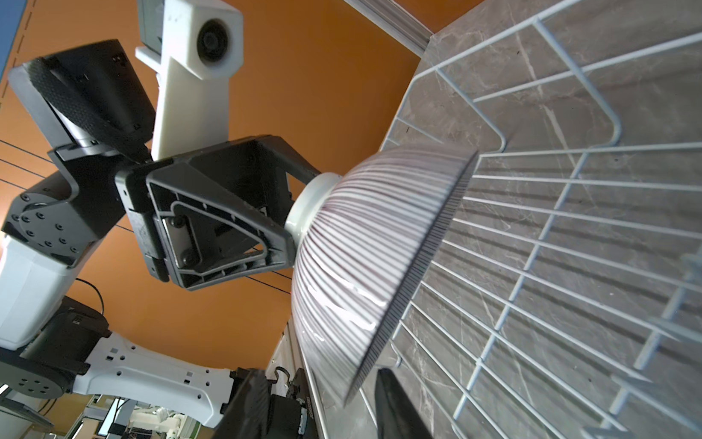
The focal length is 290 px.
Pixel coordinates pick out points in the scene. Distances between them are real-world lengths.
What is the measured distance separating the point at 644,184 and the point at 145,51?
0.322 m

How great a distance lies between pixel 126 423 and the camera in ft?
2.122

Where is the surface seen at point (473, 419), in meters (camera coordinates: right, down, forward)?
(0.102, 0.158, 0.255)

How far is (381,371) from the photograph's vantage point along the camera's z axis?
9.1 cm

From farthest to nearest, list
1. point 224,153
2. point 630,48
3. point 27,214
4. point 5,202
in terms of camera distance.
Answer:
point 5,202, point 630,48, point 27,214, point 224,153

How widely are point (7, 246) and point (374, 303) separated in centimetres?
33.4

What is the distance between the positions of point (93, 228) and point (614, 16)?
498 millimetres

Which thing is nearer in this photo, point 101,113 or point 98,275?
point 101,113

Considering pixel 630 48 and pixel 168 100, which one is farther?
pixel 630 48

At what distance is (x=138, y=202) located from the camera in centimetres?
14.4

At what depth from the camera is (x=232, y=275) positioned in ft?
0.477

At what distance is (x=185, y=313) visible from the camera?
2.306 feet

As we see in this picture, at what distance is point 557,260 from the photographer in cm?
24.7

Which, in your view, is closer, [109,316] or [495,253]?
[495,253]

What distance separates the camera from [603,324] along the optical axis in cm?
20.7

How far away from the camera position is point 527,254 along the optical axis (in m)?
0.272

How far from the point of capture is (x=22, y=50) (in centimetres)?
50.5

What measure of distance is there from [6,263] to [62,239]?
0.076m

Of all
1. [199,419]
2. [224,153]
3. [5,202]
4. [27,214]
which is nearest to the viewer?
[224,153]

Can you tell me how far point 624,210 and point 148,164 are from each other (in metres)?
0.316

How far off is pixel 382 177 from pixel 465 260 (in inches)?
10.53

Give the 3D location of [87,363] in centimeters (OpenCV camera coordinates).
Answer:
(-34.0, 17.5, 34.2)

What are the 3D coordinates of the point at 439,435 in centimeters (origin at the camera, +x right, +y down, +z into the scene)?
(8.0, 18.6, 27.4)
